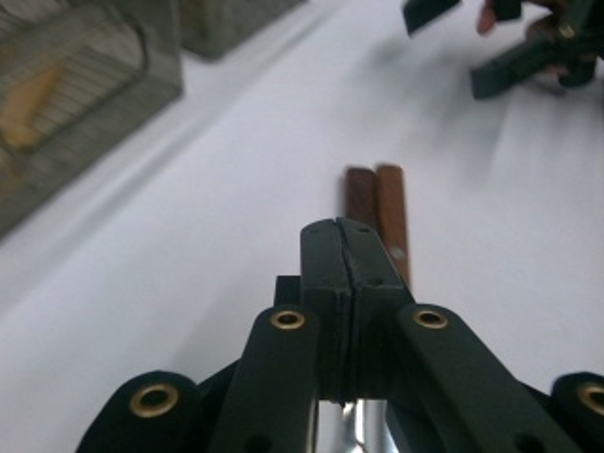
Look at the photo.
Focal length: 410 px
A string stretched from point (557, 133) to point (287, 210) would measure 212 millimeters.
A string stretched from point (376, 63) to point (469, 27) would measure 125 millimeters.
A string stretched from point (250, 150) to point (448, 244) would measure 121 millimeters.
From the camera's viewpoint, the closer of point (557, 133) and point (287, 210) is point (287, 210).
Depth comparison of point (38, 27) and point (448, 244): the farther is point (448, 244).
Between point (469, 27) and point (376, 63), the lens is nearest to point (376, 63).
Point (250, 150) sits 237 millimeters from the camera.
